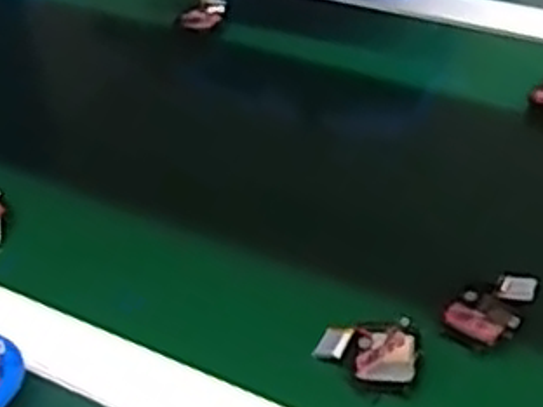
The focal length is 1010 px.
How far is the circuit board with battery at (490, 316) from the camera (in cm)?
57.8
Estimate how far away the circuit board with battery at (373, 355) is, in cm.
55.9
